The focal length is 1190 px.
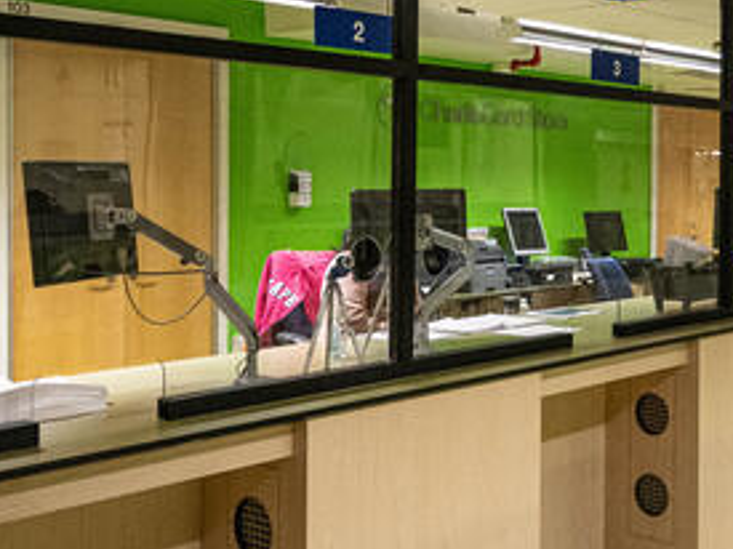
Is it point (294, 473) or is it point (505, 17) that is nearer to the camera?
point (294, 473)

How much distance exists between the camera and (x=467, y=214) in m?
4.20

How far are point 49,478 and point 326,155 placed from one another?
4.63 ft

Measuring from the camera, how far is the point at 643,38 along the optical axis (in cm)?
729

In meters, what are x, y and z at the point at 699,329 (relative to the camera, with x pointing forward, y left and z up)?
(4.90, -1.40, -0.23)

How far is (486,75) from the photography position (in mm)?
4159

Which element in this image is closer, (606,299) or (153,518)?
(153,518)

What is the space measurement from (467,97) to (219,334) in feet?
4.35

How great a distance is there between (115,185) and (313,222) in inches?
29.0

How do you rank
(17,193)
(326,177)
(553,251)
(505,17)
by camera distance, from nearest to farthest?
(17,193)
(326,177)
(553,251)
(505,17)

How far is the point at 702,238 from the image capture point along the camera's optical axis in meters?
5.36

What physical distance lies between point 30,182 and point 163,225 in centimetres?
41

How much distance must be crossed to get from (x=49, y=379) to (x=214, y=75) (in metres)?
0.94

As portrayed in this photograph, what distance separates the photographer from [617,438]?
502 cm

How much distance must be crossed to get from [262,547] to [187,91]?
49.6 inches

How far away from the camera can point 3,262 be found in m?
2.89

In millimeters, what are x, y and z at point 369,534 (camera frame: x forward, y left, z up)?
(3323, -8, -731)

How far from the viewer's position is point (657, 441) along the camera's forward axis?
4.87 meters

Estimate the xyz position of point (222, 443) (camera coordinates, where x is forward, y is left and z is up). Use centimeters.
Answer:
(305, 36, -43)

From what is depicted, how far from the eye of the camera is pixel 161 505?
338cm

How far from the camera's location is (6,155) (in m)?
2.82

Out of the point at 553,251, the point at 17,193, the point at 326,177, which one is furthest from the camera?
the point at 553,251

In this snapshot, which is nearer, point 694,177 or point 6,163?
point 6,163
